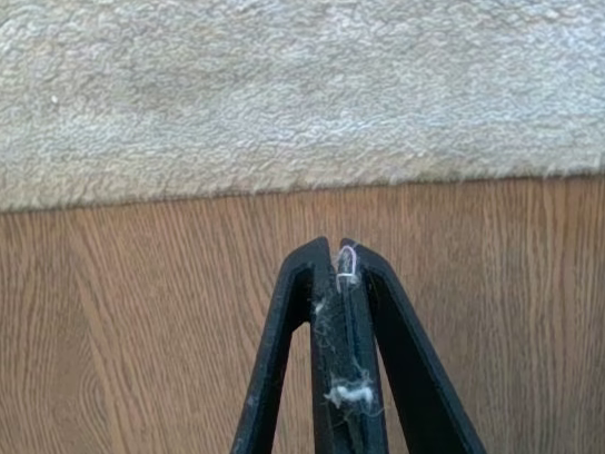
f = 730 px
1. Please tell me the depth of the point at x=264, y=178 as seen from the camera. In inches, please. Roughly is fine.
17 in.
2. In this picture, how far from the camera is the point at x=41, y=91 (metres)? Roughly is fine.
0.42 m.
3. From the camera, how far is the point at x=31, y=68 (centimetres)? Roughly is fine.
41 cm.
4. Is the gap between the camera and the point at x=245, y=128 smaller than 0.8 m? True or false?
True.
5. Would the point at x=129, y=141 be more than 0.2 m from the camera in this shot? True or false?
True.
